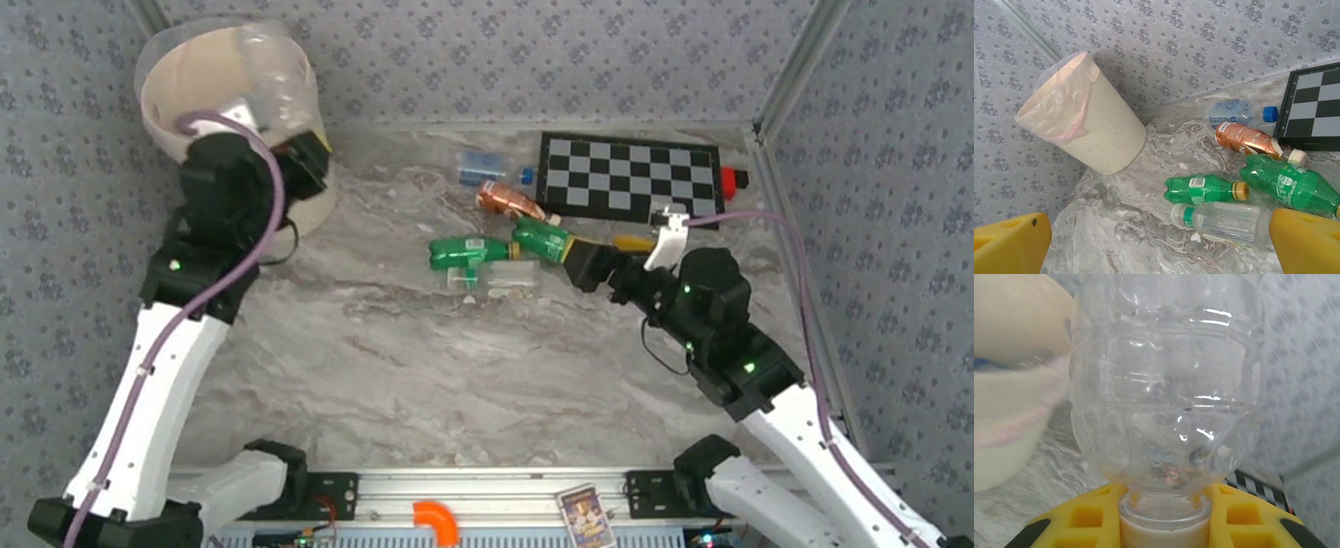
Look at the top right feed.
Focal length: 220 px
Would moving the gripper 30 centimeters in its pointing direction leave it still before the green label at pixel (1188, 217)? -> No.
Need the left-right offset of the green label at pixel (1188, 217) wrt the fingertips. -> From here, 0.053 meters to the right.
